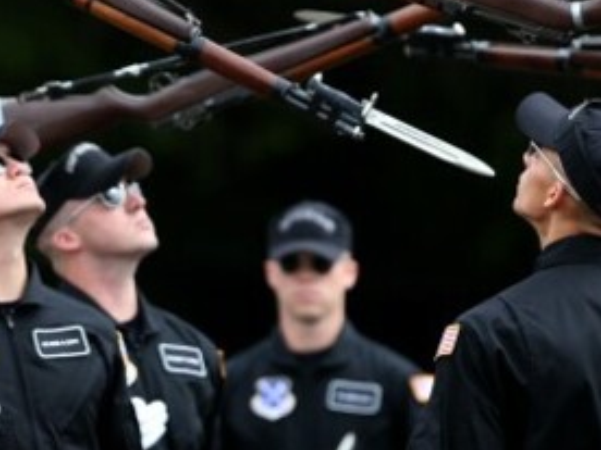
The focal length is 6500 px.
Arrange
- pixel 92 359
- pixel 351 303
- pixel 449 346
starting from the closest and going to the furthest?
pixel 449 346
pixel 92 359
pixel 351 303

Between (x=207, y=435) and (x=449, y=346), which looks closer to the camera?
(x=449, y=346)

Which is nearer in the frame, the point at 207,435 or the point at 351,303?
the point at 207,435

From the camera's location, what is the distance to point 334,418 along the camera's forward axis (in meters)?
20.4

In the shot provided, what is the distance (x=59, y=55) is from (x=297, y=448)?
66.2 feet

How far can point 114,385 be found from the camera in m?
16.9

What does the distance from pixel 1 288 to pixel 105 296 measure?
2.37 m

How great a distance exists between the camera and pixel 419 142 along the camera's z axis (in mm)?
14206

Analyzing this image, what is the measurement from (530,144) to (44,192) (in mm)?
4727

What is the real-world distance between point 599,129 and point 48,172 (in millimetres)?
5365

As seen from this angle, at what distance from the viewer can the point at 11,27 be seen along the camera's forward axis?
39.8 metres

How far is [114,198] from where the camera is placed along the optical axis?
1906 cm

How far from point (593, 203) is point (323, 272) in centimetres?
643

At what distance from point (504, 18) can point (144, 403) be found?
531 cm

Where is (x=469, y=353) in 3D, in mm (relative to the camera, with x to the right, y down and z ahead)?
(362, 275, 13922)

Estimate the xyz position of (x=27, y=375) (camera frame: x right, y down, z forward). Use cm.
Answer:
(-69, 38, 1648)

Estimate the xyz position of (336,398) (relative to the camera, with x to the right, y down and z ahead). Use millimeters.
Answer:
(113, 548, 20435)

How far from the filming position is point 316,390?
2050 cm

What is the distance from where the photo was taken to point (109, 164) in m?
19.2

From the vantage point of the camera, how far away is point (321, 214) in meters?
20.9

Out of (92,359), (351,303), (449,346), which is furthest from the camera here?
(351,303)

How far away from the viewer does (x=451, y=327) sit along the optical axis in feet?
46.4

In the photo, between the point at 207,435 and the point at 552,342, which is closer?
the point at 552,342
